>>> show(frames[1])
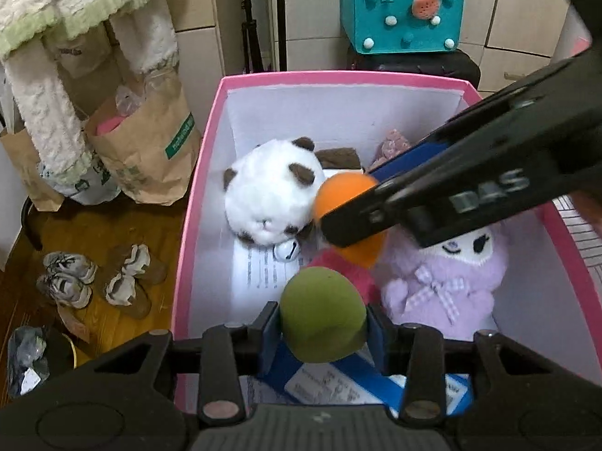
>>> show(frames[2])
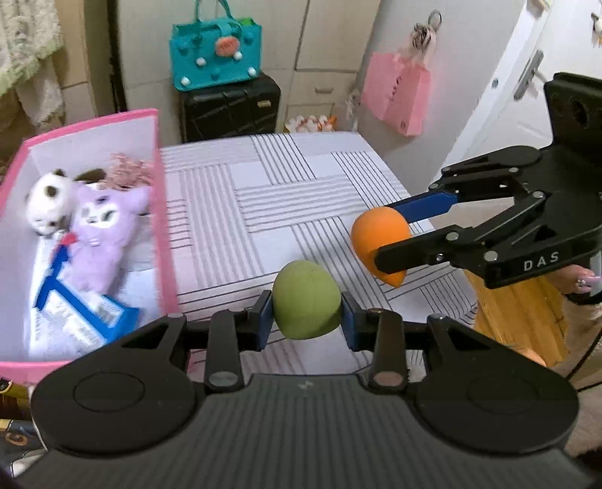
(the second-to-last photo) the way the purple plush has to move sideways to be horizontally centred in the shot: left.
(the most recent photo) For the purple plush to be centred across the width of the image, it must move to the right.
